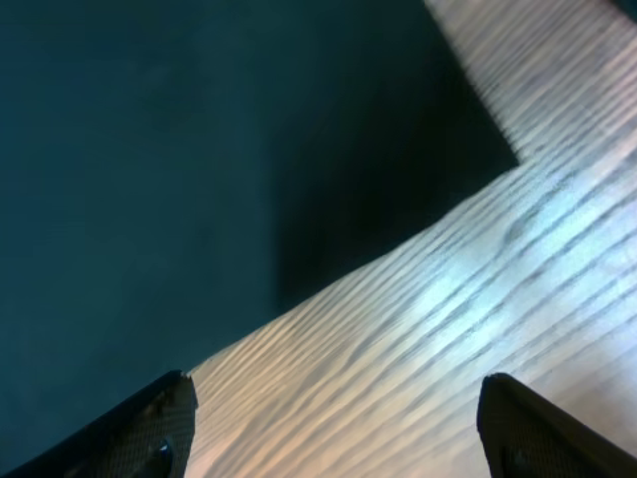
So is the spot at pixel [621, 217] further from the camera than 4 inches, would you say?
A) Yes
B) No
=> A
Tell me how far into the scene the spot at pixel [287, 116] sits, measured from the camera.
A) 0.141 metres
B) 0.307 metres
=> A
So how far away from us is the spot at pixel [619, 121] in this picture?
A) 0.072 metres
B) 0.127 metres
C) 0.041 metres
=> B
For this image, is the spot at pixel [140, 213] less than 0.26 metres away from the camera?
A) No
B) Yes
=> B
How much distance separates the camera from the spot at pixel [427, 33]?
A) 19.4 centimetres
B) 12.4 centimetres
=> B
